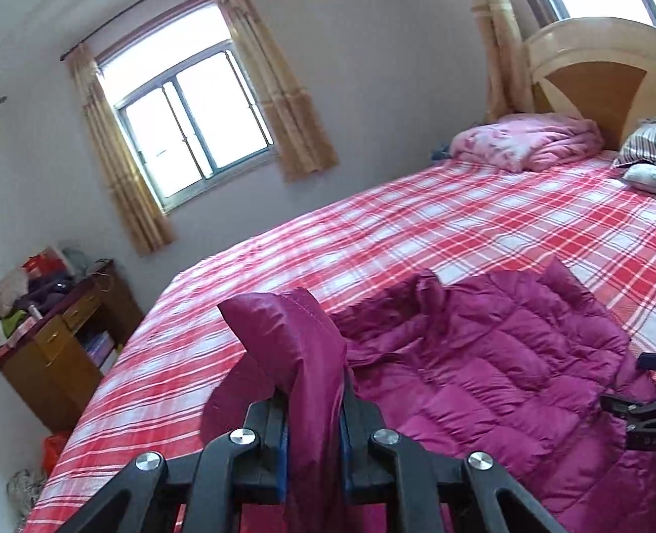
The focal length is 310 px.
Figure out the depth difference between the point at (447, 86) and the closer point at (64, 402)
about 0.83 m
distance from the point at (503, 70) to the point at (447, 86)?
about 0.97 m
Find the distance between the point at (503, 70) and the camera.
about 1.12 m
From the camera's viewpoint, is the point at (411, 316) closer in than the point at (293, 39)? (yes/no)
yes
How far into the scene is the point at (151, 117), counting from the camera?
about 1.90 m
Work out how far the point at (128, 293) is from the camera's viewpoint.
about 2.13 m
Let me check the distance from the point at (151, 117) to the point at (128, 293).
about 1.41 m
